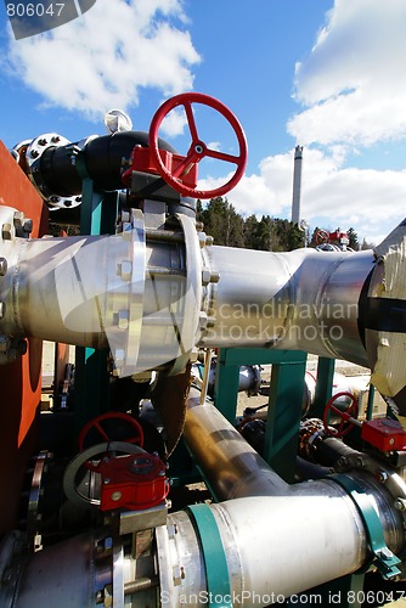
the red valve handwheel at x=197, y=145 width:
286 mm
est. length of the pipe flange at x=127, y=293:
410 mm
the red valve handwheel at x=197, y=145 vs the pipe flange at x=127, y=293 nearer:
the pipe flange
